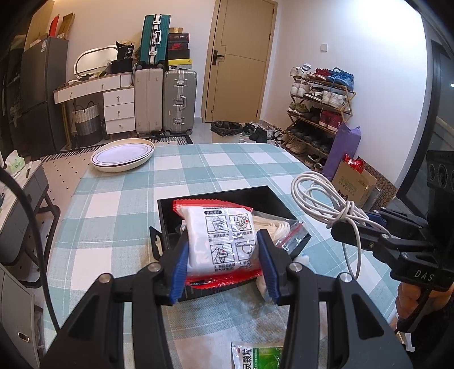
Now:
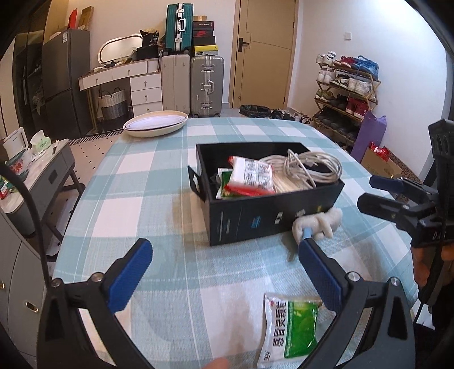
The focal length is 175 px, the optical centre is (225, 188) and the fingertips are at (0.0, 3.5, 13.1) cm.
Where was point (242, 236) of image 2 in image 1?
[207, 292]
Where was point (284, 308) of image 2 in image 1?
[250, 355]
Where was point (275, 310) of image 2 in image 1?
[242, 356]
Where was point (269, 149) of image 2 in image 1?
[233, 195]
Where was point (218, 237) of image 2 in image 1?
[184, 295]
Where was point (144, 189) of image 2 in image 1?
[113, 238]
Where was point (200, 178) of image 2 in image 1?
[162, 236]
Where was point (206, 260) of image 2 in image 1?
[176, 315]
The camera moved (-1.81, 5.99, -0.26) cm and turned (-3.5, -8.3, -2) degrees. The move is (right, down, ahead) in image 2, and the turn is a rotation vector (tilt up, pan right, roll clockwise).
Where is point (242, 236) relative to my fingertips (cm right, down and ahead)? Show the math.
Same point in image 1: (207, 292)
Lens distortion: too large to triangulate
Estimated depth ≈ 19.6 cm
Right of the camera = (x - centre x) × depth / focal length = (242 - 225) × 19.6 / 175 = 1.9 cm
Down from the camera = (y - centre y) × depth / focal length = (236 - 188) × 19.6 / 175 = 5.4 cm
From the fingertips = (right, down, depth) - fingertips = (1.9, 5.4, 19.6) - (0.0, 3.5, 13.1) = (1.9, 1.9, 6.5) cm
Would closing now pinch that exact spot? no
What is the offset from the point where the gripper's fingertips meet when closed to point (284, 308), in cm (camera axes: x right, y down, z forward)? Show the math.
Same point in image 1: (250, 355)
Lens distortion: too large to triangulate
Estimated depth ≈ 13.2 cm
Right of the camera ≈ 5.7 cm
Down from the camera ≈ 11.6 cm
From the fingertips = (right, down, depth) - fingertips = (5.7, 11.6, 13.2) - (0.0, 3.5, 13.1) = (5.7, 8.1, 0.1) cm
Would closing now pinch that exact spot? no
